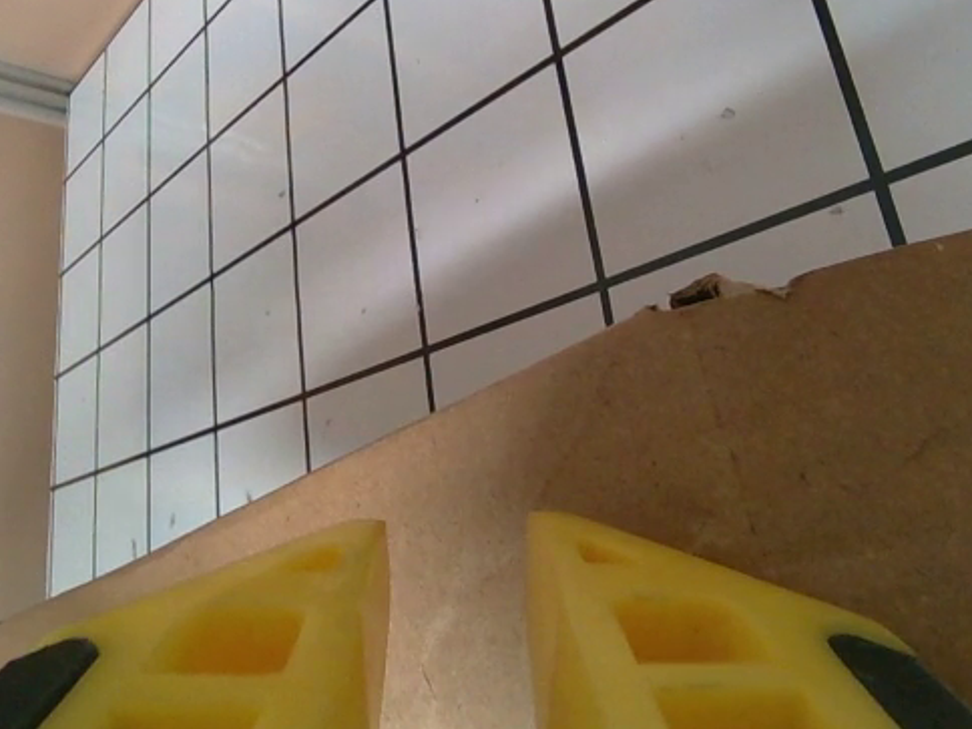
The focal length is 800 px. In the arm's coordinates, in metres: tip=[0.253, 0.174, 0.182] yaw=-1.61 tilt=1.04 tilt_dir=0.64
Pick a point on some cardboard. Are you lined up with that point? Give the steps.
Cardboard: pixel (858, 434)
Going straight down, the gripper lands at: (520, 554)
Offset right in the image ~ 0.040 m
Offset up in the image ~ 0.013 m
Image right, in the arm's axes = (cos(yaw), sin(yaw)) = (cos(-1.61), sin(-1.61)) = (-0.039, -0.999)
Image up, in the arm's axes = (-sin(yaw), cos(yaw)) = (0.999, -0.039)
Move = offset right * image right + offset up * image up = 0.040 * (-0.039, -0.999) + 0.013 * (0.999, -0.039) = (0.011, -0.040) m
Goal = tip + move = (0.253, 0.174) + (0.011, -0.040) = (0.264, 0.134) m
Distance to move = sqrt(0.011**2 + (-0.040)**2) = 0.041 m
Lined up (within 0.02 m)? 0.041 >= 0.02, so no
